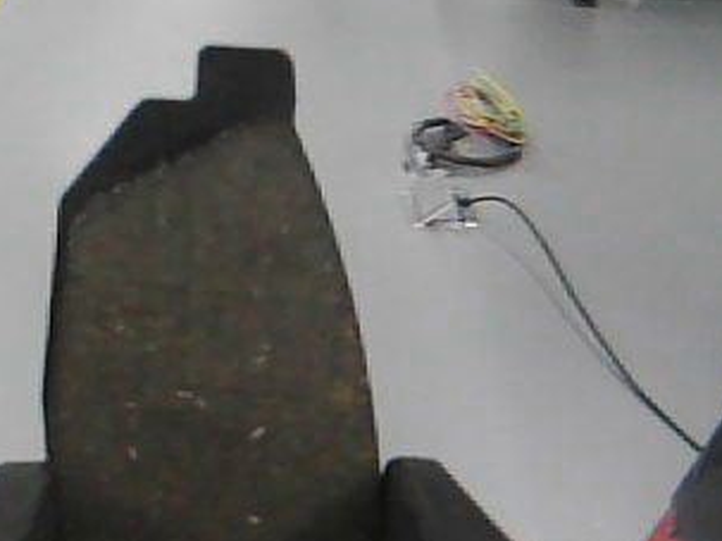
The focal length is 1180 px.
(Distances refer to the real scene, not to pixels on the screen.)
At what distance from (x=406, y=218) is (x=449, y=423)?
1.596 feet

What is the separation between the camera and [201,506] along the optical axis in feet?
0.371

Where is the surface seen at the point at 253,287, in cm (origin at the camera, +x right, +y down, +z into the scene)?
(-1.2, 0.2, 13.0)

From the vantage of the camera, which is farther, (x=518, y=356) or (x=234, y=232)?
(x=518, y=356)

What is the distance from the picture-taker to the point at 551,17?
2.664m

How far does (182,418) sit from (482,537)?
0.033 m

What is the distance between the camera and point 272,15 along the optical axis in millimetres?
2578

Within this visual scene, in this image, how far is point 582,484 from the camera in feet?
5.119

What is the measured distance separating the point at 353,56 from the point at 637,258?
0.792 meters

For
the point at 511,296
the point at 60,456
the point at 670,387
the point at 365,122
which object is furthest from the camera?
the point at 365,122

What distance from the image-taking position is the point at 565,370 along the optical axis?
5.687 feet

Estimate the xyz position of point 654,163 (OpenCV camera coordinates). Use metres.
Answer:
(0.522, -0.194, 2.206)

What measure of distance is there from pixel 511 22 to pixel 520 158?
55.7 cm

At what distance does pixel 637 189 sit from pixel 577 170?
10.7 cm

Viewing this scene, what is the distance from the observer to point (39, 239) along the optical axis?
1.858 m

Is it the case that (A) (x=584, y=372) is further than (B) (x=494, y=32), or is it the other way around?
(B) (x=494, y=32)

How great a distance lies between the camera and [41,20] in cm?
247.3

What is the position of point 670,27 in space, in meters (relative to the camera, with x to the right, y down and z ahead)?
(0.663, -0.528, 2.655)

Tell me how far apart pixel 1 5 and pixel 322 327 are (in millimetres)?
2578

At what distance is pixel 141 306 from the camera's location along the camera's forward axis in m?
0.126

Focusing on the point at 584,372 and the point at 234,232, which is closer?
the point at 234,232

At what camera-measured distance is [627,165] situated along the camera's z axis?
7.193ft

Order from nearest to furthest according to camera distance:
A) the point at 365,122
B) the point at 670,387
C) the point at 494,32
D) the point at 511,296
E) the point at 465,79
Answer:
the point at 670,387, the point at 511,296, the point at 365,122, the point at 465,79, the point at 494,32
